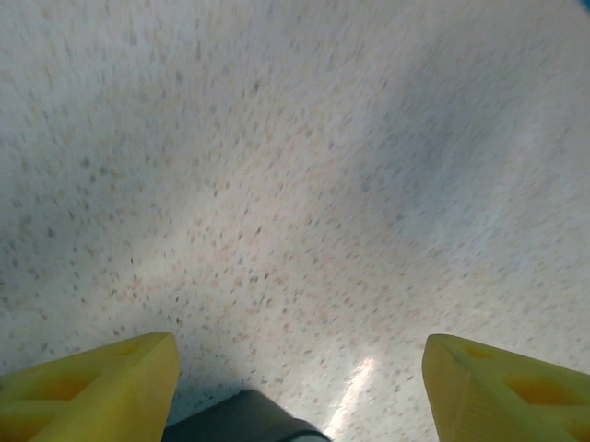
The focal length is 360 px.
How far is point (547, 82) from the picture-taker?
0.35 m

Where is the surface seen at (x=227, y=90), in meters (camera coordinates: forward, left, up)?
(0.219, 0.041, 0.080)

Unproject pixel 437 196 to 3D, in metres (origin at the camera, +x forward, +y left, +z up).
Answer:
(0.266, -0.106, 0.018)

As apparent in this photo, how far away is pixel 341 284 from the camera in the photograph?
22.1cm

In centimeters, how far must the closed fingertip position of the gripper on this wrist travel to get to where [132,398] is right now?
4.0

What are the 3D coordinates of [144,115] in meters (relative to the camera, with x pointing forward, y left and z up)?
(0.197, 0.083, 0.058)

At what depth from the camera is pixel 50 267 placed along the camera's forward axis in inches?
6.55

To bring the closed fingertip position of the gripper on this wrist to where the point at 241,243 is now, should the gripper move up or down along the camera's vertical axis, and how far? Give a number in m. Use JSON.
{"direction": "up", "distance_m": 0.021}

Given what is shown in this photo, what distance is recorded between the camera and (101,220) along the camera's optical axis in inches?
7.03

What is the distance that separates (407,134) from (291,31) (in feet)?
0.36

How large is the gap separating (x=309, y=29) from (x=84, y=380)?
0.25 m

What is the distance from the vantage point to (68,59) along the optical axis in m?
0.19

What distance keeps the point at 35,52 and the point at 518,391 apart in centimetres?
24.2

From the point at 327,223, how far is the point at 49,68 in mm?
174

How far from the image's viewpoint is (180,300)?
185 millimetres

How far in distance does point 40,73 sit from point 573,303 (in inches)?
16.20

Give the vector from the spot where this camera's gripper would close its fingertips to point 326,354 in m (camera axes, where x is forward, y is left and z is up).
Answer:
(0.116, -0.017, -0.044)

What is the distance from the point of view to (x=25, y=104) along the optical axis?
17.6 centimetres

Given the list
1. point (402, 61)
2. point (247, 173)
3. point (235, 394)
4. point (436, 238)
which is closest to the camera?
point (235, 394)

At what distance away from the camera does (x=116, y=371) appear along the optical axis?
2.73 inches

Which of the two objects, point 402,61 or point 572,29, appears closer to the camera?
point 402,61

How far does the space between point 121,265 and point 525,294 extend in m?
0.29

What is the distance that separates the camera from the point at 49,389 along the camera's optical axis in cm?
6.8

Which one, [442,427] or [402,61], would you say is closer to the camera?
[442,427]

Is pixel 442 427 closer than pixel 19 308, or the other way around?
pixel 442 427

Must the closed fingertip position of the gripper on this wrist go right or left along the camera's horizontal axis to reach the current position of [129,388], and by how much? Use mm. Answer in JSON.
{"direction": "left", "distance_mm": 33}

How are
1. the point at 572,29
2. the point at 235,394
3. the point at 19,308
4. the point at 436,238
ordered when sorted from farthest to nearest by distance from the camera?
the point at 572,29 > the point at 436,238 > the point at 235,394 > the point at 19,308
